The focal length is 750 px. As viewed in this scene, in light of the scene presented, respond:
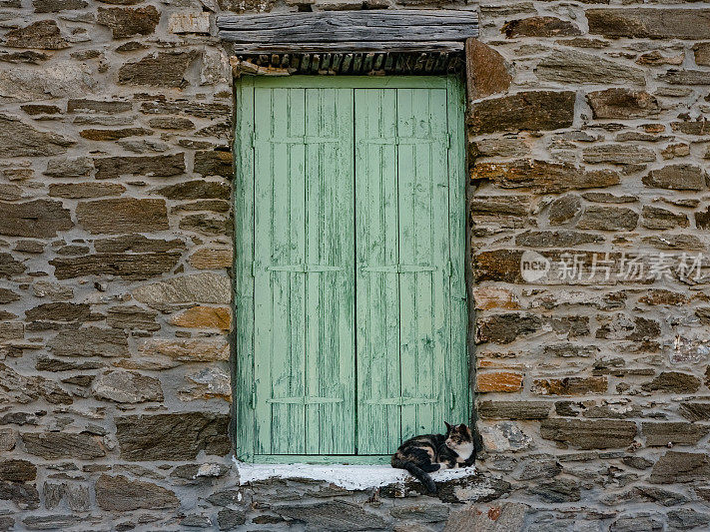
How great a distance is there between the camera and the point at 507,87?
3926 millimetres

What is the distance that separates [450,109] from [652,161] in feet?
3.56

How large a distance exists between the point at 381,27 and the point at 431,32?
263 mm

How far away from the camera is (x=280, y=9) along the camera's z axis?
3953 mm

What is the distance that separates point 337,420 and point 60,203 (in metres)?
1.83

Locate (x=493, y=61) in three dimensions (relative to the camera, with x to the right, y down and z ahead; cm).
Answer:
(73, -107, 392)

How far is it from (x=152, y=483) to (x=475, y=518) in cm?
163

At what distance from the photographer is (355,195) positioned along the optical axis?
13.2 feet

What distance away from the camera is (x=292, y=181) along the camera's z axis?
4.03 meters

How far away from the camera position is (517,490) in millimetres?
3762

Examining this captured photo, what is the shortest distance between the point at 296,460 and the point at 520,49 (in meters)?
2.47

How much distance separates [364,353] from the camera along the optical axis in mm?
3984

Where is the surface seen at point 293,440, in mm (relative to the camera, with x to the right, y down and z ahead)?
(-328, 925, 3942)

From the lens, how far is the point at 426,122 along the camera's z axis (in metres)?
4.08

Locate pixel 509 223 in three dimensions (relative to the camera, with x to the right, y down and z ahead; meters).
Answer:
(0.80, -0.22, 3.87)

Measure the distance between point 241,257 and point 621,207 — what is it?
2010mm

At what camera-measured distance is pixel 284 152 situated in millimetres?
4029

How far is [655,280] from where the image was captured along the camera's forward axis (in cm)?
388
